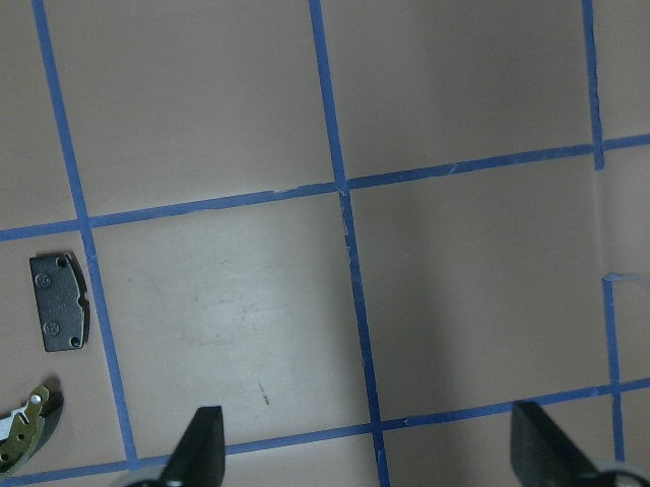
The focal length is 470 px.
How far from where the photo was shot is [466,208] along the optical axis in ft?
1.448

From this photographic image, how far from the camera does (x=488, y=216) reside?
1.454 ft

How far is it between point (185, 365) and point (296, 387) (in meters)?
0.108

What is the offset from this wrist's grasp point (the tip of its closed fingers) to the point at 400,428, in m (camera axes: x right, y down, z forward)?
(0.060, 0.124, 0.305)

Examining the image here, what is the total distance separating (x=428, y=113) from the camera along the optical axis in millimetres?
430

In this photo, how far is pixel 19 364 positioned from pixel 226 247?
22.8 centimetres

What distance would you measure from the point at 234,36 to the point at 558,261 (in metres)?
0.365

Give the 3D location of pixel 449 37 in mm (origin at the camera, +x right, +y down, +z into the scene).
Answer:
(109, -188, 423)

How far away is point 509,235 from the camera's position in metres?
0.446

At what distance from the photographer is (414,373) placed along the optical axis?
0.459 m

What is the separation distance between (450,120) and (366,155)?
84 mm

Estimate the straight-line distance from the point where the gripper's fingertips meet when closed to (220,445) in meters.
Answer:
0.048

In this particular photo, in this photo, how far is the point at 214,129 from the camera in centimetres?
42.6

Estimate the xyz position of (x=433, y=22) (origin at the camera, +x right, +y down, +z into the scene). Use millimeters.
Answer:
(94, -200, 421)

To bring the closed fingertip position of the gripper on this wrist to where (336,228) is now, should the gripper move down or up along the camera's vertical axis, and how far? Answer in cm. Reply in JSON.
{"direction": "up", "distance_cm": 7.3}

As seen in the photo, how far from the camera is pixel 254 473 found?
466 millimetres

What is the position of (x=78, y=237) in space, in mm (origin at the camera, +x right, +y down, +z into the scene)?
(-229, -7, 433)

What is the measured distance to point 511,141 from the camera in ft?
1.429

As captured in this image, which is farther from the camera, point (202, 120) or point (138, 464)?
point (138, 464)

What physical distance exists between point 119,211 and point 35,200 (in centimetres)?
7.6

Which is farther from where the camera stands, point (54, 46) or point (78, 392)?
point (78, 392)

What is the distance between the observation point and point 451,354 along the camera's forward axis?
0.458 m

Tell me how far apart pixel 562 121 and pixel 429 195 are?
140 millimetres

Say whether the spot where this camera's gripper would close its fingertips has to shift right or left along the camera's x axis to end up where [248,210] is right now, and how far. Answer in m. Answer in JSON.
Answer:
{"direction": "left", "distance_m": 0.086}

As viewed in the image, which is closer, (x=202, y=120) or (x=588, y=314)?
(x=202, y=120)
